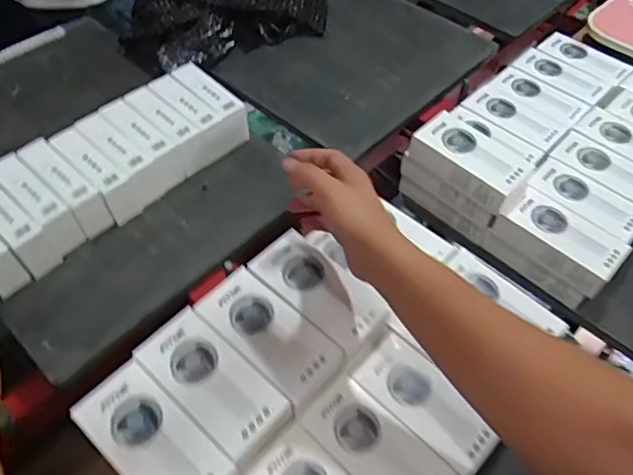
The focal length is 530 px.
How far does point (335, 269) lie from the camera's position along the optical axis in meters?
0.573

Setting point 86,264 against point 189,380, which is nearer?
point 189,380

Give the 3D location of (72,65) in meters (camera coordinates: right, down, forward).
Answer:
(-0.433, -0.305, 0.956)

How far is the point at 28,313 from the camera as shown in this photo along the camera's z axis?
0.653 m

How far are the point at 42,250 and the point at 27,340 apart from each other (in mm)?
125

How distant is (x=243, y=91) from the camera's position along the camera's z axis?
925 mm

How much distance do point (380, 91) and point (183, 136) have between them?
0.365 meters

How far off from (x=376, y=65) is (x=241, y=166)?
1.136ft

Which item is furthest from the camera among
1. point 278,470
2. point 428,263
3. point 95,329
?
point 95,329

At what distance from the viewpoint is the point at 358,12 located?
107.8 centimetres

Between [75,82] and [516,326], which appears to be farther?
[75,82]

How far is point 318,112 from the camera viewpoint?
0.896 m

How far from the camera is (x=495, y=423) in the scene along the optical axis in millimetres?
400

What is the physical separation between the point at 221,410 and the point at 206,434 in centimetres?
2.4

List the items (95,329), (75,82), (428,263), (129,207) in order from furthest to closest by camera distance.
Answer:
(75,82) → (129,207) → (95,329) → (428,263)

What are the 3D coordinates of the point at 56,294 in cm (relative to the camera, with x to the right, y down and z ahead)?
(-32.3, 7.1, 66.7)

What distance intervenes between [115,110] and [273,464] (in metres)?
0.565

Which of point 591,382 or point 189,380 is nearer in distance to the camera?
point 591,382

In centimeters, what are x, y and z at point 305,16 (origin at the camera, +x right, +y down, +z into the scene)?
(-2.0, -42.0, 101.8)

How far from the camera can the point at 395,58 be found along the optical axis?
972 mm

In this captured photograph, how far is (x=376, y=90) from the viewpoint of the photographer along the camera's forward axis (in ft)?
3.058

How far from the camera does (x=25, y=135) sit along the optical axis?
2.826ft

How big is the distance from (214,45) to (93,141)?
35.0 cm
